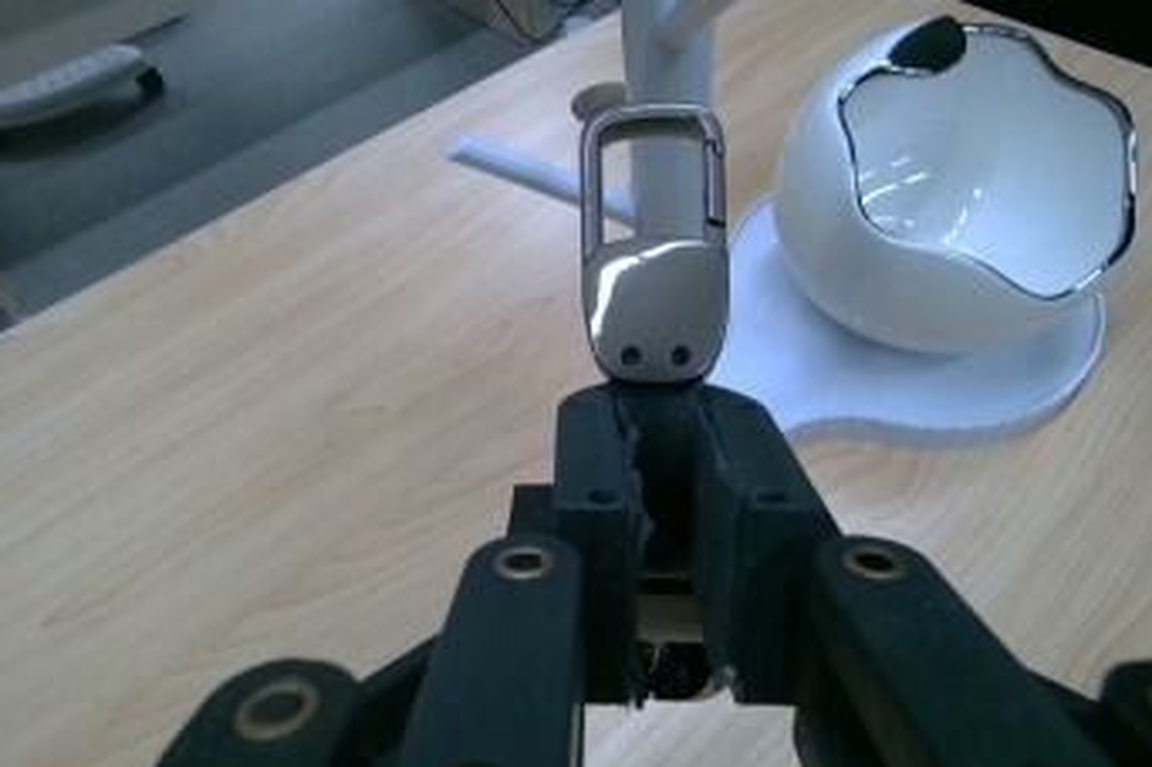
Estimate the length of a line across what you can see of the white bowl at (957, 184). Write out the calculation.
Physical size: about 13.5 cm
Opposite edges: (778, 184), (1133, 184)
Size in pixels = 1133 - 778 = 355 px
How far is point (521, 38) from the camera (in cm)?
168.3
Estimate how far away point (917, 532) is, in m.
0.282
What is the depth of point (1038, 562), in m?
0.272
